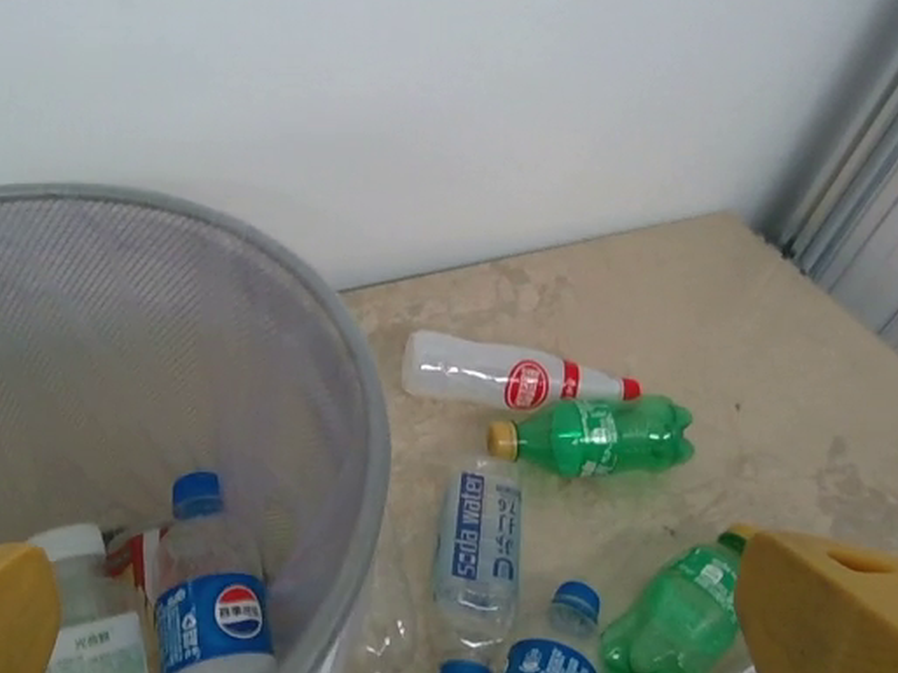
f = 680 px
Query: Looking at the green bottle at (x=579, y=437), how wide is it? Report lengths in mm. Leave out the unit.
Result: 56
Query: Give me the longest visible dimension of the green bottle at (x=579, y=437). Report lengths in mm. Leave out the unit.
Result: 153
